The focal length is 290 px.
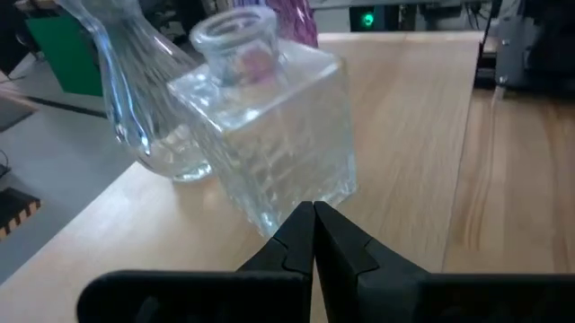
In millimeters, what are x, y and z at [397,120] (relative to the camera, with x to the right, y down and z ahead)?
(66, -26, 176)

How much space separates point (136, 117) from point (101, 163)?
220.2 cm

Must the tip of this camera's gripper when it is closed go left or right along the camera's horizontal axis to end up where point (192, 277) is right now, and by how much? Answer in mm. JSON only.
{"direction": "left", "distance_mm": 22}

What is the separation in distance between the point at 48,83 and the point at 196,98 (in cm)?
425.9

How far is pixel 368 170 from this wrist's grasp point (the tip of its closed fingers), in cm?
5.6

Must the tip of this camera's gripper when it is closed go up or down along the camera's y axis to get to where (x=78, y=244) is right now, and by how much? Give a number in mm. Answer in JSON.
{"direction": "down", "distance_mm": 25}

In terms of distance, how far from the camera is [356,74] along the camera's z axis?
0.735 feet

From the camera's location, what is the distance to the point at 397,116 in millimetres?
179

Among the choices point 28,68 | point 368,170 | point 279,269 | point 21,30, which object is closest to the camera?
point 279,269

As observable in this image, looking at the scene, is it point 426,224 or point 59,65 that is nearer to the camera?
point 426,224

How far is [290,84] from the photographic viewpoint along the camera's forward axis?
0.347 ft

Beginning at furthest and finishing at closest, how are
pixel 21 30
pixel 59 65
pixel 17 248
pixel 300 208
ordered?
pixel 21 30 → pixel 59 65 → pixel 17 248 → pixel 300 208

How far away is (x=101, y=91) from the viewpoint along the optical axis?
2745 millimetres

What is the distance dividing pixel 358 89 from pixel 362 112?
2.8cm

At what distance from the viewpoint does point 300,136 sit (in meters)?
0.114

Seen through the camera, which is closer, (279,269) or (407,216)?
(279,269)

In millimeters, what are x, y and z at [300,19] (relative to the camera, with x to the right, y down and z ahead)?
(9, -116, 232)

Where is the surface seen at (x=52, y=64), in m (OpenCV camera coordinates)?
(-2.304, -0.973, 2.801)

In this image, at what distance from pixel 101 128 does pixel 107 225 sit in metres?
2.622

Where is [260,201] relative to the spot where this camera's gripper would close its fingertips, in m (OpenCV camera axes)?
(-0.022, -0.004, 0.009)

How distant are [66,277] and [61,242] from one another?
0.027 metres

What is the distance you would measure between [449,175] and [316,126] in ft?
0.242

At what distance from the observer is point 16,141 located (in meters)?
2.472

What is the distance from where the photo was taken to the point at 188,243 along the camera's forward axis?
0.144m

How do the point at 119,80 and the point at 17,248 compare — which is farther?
the point at 17,248

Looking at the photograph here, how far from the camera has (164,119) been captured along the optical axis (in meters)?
0.147

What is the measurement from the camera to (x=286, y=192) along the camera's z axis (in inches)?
4.77
